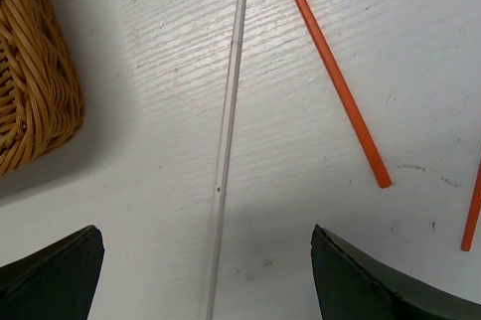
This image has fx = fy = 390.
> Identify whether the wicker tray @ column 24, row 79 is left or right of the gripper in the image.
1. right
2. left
2
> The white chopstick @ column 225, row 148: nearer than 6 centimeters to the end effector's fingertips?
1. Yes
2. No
2
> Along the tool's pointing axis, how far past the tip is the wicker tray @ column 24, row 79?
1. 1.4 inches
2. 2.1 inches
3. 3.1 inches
3
